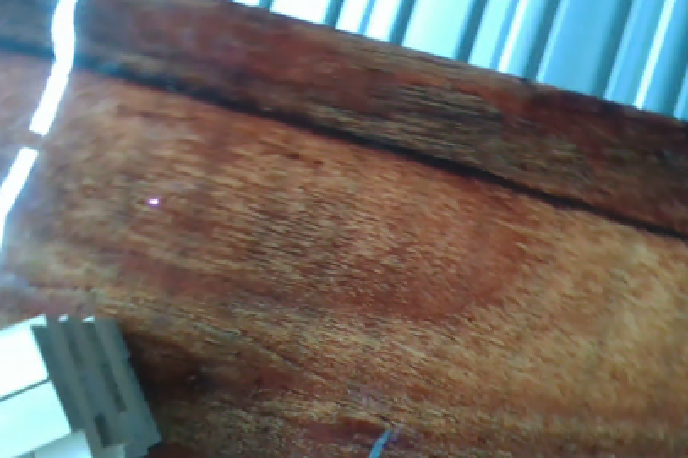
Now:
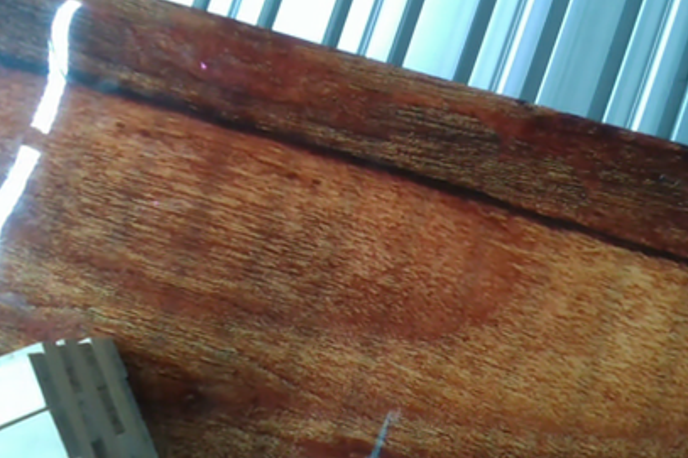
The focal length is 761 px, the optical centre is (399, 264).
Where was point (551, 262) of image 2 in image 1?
[557, 241]
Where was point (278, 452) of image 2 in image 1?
[281, 433]
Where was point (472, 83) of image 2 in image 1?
[473, 62]
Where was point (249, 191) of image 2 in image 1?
[251, 172]
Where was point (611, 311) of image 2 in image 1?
[617, 291]
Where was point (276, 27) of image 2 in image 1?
[275, 8]
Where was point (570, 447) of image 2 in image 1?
[577, 428]
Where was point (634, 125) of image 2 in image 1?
[638, 103]
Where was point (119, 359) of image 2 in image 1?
[121, 339]
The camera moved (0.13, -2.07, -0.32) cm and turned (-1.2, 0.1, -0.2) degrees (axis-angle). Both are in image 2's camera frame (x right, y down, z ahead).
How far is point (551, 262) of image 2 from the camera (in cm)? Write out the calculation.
Match in image 1: (557, 241)
Lens distortion: small
Without the rotation = (557, 241) rotated by (1.2, -0.1, 0.2) degrees = (556, 226)
Parallax in y = 226 - 262 = -36 px
Pixels from centre = 226 - 264 = -38 px
Depth = (focal length * move down - pixels from centre * move ahead) / parallax = (761 * (-2.07) - (-38) * (-0.32)) / (-36) = (-1575.27 - 12.16) / (-36) = -1587.43 / (-36) = 44.1 cm
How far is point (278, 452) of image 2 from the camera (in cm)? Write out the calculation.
Match in image 1: (281, 433)
Lens distortion: small
Without the rotation = (281, 433) rotated by (1.2, -0.1, 0.2) degrees = (280, 416)
Parallax in y = 416 - 452 = -36 px
Pixels from centre = 416 - 264 = 152 px
Depth = (focal length * move down - pixels from centre * move ahead) / parallax = (761 * (-2.07) - 152 * (-0.32)) / (-36) = (-1575.27 - (-48.64)) / (-36) = -1526.63 / (-36) = 42.4 cm
